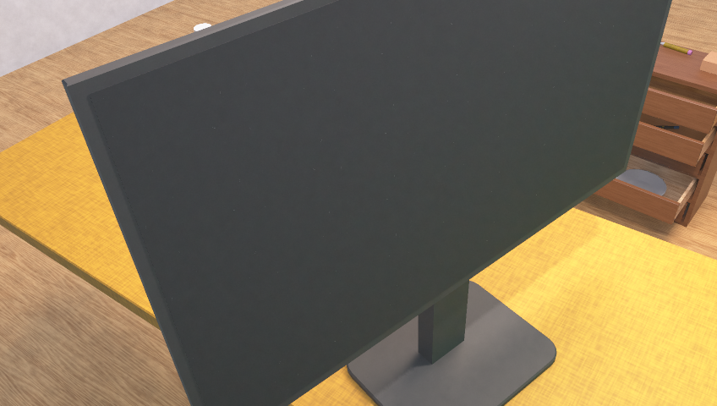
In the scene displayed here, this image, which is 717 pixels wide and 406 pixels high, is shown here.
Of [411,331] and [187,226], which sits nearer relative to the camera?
[187,226]

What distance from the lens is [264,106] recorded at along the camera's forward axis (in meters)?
0.42

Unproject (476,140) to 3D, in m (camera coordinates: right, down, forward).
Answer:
(0.107, -0.056, 0.591)

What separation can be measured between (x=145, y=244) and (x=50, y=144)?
92.1 centimetres

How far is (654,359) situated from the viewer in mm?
788

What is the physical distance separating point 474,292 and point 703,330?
0.29m

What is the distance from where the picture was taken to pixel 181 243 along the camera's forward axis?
1.410 ft

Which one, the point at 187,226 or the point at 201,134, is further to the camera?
the point at 187,226

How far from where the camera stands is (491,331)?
0.82 meters

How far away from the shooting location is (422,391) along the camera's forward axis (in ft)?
2.50

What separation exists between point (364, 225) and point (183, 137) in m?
0.20

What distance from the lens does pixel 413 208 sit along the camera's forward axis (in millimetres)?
580

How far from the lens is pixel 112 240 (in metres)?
1.00

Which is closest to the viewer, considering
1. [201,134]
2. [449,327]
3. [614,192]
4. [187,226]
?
[201,134]

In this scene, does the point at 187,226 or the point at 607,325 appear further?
the point at 607,325

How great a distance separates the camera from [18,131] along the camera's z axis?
2.61 meters

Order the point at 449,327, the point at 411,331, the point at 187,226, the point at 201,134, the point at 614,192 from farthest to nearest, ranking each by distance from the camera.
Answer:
the point at 614,192 → the point at 411,331 → the point at 449,327 → the point at 187,226 → the point at 201,134

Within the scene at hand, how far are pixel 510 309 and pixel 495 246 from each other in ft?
0.53

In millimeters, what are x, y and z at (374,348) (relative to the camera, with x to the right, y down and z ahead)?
(19, 181, 810)

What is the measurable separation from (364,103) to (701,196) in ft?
6.01

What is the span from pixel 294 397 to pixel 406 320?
140 mm

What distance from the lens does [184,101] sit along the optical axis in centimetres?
37.9

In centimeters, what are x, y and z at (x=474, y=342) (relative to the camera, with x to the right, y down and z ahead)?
(14.4, 17.4, 80.8)
